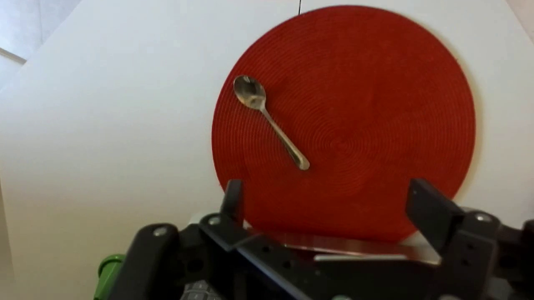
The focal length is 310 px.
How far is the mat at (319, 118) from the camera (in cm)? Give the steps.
Real size ≈ 36.7 cm
Endpoints: (215, 108), (475, 135)
Size in the image = √((475 − 215)² + (135 − 108)²) = 261 px
Distance from the camera = focal length × real size ÷ size in the image = 310 × 36.7 ÷ 261 = 43.6 cm
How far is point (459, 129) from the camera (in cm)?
42.7
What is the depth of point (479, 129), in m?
0.43
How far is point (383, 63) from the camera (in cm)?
41.0
